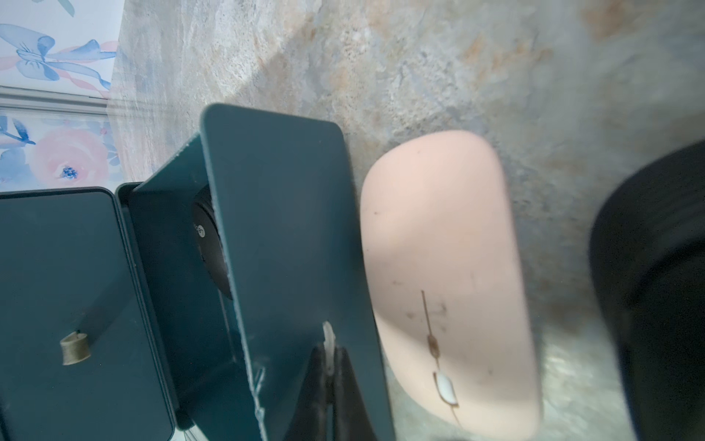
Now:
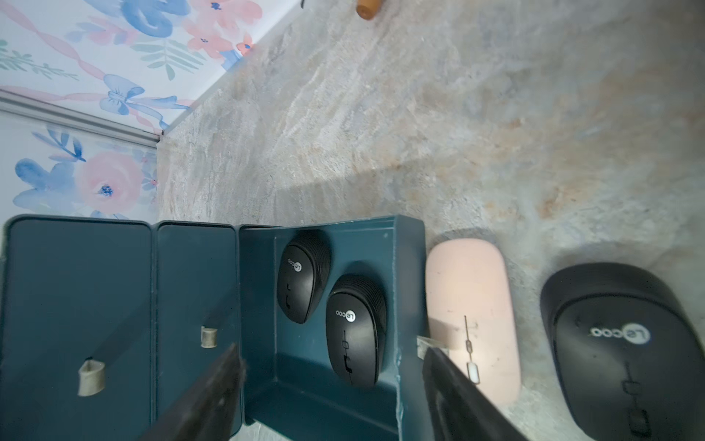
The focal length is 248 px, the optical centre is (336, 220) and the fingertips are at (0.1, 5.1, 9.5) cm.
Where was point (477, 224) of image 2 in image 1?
[449, 102]
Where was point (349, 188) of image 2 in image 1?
[260, 99]
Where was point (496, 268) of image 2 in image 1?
[480, 187]
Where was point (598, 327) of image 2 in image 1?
out of view
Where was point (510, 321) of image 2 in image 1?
[515, 293]
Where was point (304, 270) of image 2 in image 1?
[210, 235]
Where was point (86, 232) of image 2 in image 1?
out of view
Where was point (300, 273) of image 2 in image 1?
[208, 239]
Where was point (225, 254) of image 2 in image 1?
[98, 229]
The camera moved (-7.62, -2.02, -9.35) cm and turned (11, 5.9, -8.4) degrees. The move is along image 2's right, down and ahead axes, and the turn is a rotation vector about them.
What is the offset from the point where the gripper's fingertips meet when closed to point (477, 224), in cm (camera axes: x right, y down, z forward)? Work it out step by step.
In image 1: (449, 102)
Lens distortion: small
With the camera's turn undone = (449, 102) rotated by (-11, -5.9, 8.4) degrees = (425, 173)
Disparity in x = 425 - 477 = -52 px
Pixels from centre = 425 - 336 = 89 px
Depth = (focal length * move right - pixels from centre * move ahead) / disparity = (248 * (-7.62) - 89 * (-9.35)) / (-52) = (-1889.76 - (-832.15)) / (-52) = -1057.61 / (-52) = 20.3 cm
Right of the camera = (x - centre x) * depth / focal length = (477 - 336) * 20.3 / 248 = 11.5 cm
Down from the camera = (y - centre y) * depth / focal length = (224 - 220) * 20.3 / 248 = 0.3 cm
From the fingertips = (right, down, depth) - fingertips = (11.5, 0.3, 20.3) - (0.1, 5.1, 9.5) = (11.4, -4.8, 10.8) cm
Between the fingers? no
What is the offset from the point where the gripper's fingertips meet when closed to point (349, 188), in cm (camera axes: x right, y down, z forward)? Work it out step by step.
In image 1: (260, 99)
Lens distortion: small
With the camera's turn undone = (260, 99) rotated by (-11, -5.9, 8.4) degrees = (253, 140)
Disparity in x = 253 - 349 = -96 px
Pixels from centre = 253 - 336 = -83 px
Depth = (focal length * move right - pixels from centre * move ahead) / disparity = (248 * (-7.62) - (-83) * (-9.35)) / (-96) = (-1889.76 - 776.05) / (-96) = -2665.81 / (-96) = 27.8 cm
Right of the camera ≈ 1.4 cm
Down from the camera ≈ -3.4 cm
From the fingertips = (right, down, depth) - fingertips = (1.4, -3.4, 27.8) - (0.1, 5.1, 9.5) = (1.3, -8.5, 18.3) cm
Between the fingers? no
